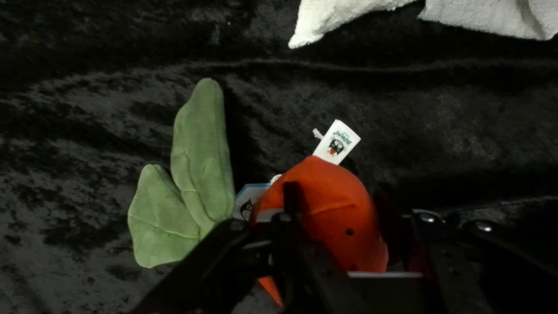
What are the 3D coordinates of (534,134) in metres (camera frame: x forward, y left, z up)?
(0.180, -0.143, 0.013)

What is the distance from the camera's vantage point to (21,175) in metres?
0.223

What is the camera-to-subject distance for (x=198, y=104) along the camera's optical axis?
7.25 inches

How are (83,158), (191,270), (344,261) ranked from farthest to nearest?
(83,158)
(344,261)
(191,270)

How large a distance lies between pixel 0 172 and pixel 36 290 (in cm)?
9.4

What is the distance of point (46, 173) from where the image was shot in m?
0.220

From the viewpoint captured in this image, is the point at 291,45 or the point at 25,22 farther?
the point at 25,22

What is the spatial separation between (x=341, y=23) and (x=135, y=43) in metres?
0.122

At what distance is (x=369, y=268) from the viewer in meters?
0.145

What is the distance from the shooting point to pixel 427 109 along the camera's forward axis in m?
0.183

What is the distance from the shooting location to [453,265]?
91mm

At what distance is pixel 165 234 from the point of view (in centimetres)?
19.0

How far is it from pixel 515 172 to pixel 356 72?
109mm

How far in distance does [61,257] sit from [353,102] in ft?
0.771

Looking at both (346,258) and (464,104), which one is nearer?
(346,258)

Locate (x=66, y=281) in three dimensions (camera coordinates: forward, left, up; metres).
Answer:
(0.240, 0.160, -0.092)

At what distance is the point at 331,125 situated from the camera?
0.626ft

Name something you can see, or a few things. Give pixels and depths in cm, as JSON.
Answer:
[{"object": "white tag", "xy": [337, 142], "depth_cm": 19.3}, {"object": "beetroot plushy", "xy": [335, 214], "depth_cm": 14.9}]
